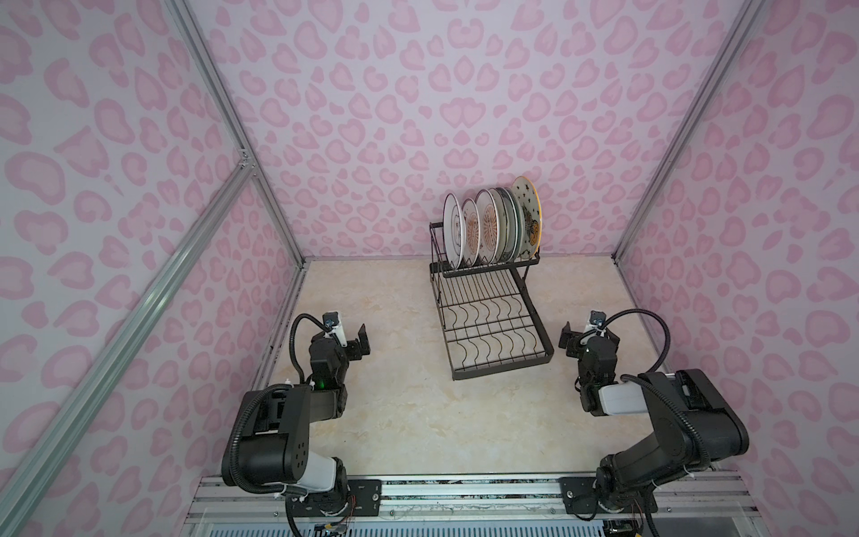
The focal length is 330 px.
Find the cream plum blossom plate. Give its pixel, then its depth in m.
(501, 251), 0.837 m
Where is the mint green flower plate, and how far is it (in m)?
(513, 249), 0.841 m
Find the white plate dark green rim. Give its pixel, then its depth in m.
(512, 248), 0.841 m
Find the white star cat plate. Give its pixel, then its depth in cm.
(533, 229), 86.8 cm
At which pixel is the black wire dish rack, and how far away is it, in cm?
(492, 321), 102.7 cm
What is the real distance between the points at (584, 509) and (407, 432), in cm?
42.9
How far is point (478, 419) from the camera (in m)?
0.866
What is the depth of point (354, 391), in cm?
93.1
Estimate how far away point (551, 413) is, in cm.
87.4
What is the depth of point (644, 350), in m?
0.987
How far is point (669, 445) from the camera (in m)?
0.472
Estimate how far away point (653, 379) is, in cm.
51.1
